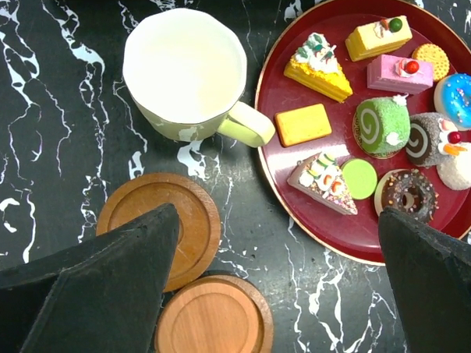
Prompt: Should the hand be moved left or right to match up with the round brown saucer located at (156, 188)? Answer in a sentence.
Response: To reach the round brown saucer located at (156, 188), the hand has to go left.

Prompt: The pale-yellow mug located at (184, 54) sits on which side of the fingers, left or right? Answer in a sentence.
Response: The pale-yellow mug lies to the gripper's left.

Prompt: State the distance between the gripper fingertips and the chocolate doughnut located at (406, 193). [metres] Round it. Answer in a sentence.
Response: The distance from the fingertips to the chocolate doughnut located at (406, 193) is 0.26 metres.

Prompt: Looking at the image, is the blue doughnut located at (462, 100) situated on the gripper's left or right? Answer in a sentence.
Response: Horizontally, the blue doughnut located at (462, 100) is offset from the gripper to the right.

Prompt: What's the distance to the round brown saucer located at (156, 188) from the camera position? [metres] Round it. Answer in a sentence.
Response: The image puts the round brown saucer located at (156, 188) at a depth of 0.31 metres.

